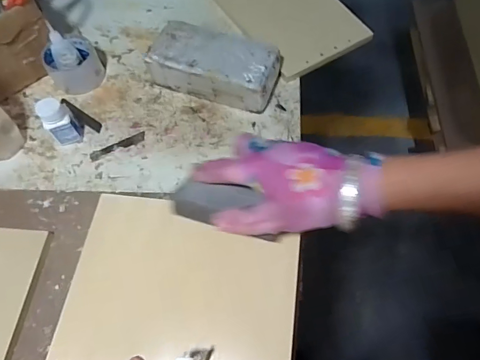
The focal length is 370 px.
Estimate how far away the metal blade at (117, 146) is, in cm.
60.0
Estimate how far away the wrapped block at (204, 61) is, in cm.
63.1
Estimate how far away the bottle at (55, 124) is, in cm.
56.6
